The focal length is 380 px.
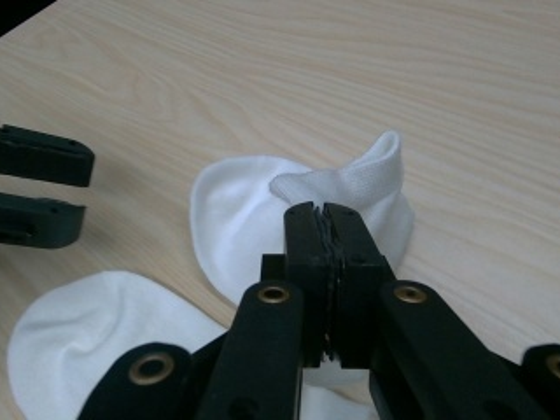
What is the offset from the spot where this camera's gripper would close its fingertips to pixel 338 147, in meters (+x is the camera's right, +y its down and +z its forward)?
(0.024, -0.042, 0.106)

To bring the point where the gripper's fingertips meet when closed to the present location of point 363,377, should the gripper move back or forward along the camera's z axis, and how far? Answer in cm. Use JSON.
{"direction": "forward", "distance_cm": 4.0}

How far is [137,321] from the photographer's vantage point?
0.557ft

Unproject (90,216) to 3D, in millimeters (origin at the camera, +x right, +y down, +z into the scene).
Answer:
(-111, 4, 222)

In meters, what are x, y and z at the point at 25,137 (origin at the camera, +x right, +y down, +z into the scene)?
(-0.117, -0.034, 0.176)

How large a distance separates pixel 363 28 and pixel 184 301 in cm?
22.3

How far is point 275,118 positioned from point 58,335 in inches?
6.52

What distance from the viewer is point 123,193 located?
22.7 cm

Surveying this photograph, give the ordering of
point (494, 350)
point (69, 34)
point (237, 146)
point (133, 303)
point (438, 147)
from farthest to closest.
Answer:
point (69, 34) > point (237, 146) > point (438, 147) > point (133, 303) > point (494, 350)

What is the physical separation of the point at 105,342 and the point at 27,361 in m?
0.04

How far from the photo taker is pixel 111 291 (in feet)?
0.60

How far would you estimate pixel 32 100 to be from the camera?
29.3cm

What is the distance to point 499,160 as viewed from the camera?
0.646 feet

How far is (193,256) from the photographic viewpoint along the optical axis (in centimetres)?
19.6

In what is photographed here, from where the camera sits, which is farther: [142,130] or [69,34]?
[69,34]

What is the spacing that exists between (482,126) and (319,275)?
0.18 m

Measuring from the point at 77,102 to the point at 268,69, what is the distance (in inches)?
5.68

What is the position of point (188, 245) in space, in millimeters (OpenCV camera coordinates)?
(-48, 19, 200)

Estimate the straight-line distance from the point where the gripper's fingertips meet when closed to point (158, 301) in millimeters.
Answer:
99

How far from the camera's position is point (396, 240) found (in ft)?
0.56

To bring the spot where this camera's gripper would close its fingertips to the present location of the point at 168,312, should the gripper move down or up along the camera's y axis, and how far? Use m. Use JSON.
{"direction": "down", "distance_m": 0.040}

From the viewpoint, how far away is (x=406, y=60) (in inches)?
9.74

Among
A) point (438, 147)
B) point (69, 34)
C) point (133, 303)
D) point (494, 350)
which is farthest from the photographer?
point (69, 34)

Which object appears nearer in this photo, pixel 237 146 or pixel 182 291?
pixel 182 291

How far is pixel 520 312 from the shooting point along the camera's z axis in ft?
0.51

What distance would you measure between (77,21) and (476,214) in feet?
1.21

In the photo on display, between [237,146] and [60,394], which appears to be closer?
[60,394]
